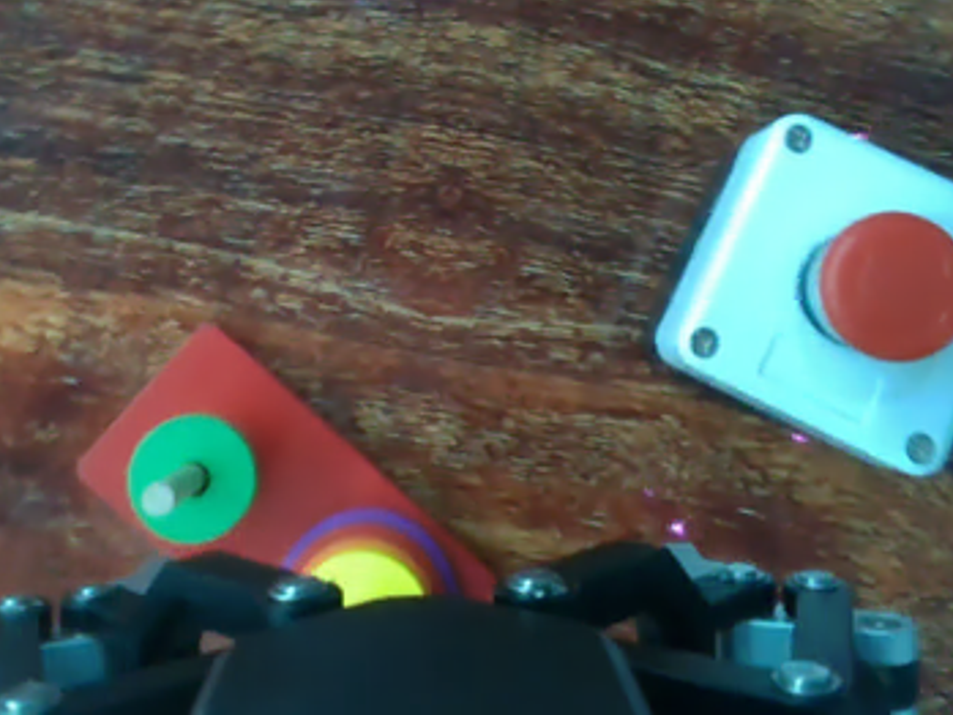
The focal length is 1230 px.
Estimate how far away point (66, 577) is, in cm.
36.5
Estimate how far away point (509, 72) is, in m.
0.379
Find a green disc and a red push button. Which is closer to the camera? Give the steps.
Green disc: pixel (192, 440), depth ≈ 32.7 cm
Red push button: pixel (897, 268), depth ≈ 27.7 cm
Compare the depths: 27.7 < 32.7
Answer: red push button
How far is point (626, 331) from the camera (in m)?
0.370
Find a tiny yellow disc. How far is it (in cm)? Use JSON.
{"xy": [361, 574], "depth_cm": 32.4}
